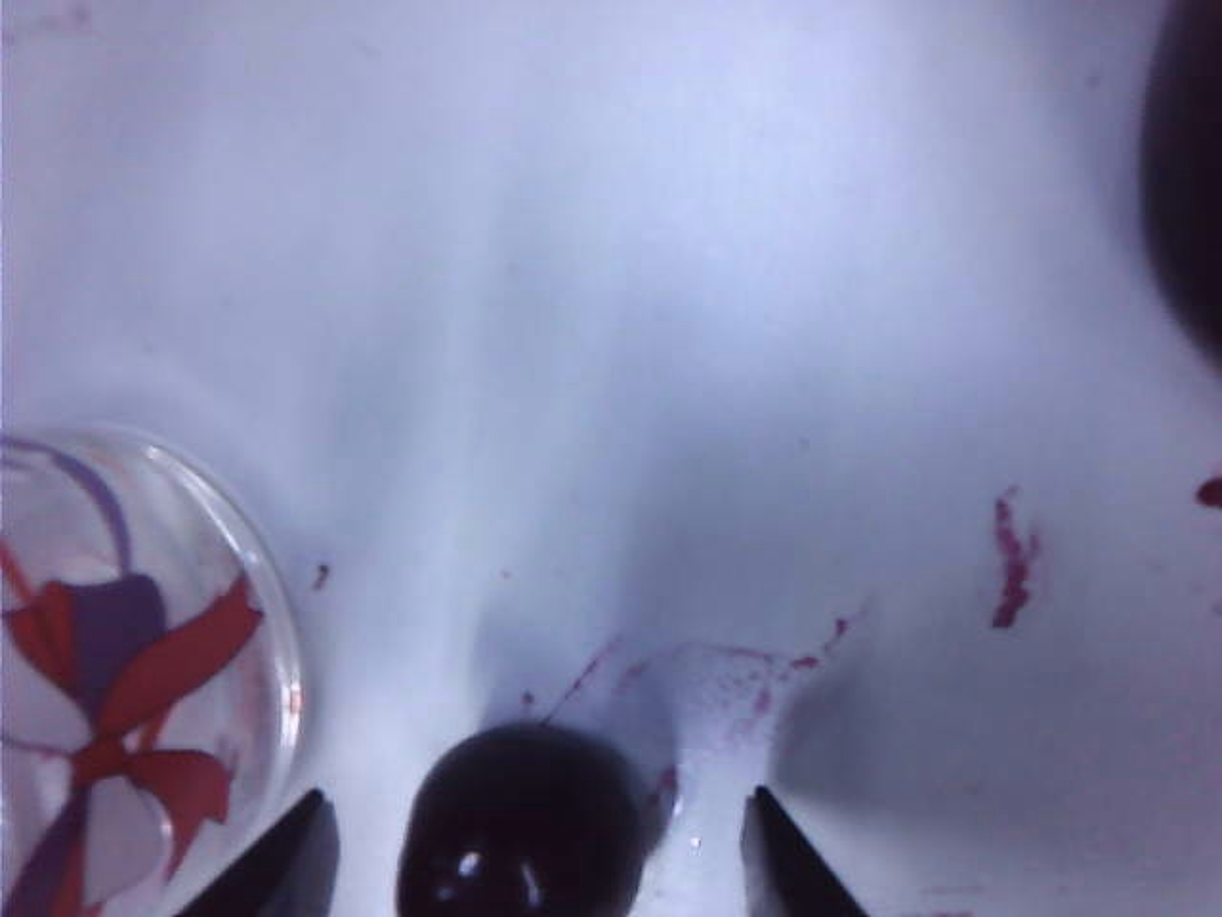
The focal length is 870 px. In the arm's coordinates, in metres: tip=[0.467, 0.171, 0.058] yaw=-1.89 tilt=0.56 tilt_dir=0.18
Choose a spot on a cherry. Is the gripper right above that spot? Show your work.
Cherry: at (520, 837)
Where the gripper would land: (575, 754)
Gap right in the picture ≈ -0.004 m
Gap up in the picture ≈ -0.007 m
Picture right, in the arm's axes = (cos(yaw), sin(yaw)) = (cos(-1.89), sin(-1.89)) = (-0.314, -0.949)
Picture up, in the arm's axes = (-sin(yaw), cos(yaw)) = (0.949, -0.314)
Move = gap right × picture right + gap up × picture up = -0.004 × (-0.314, -0.949) + (-0.007) × (0.949, -0.314) = (-0.005, 0.006) m
Goal = tip + move = (0.467, 0.171) + (-0.005, 0.006) = (0.462, 0.177) m
Length of the move = √((-0.005)² + 0.006²) = 0.008 m
Lined up (within 0.02 m)? 0.008 < 0.02, so yes
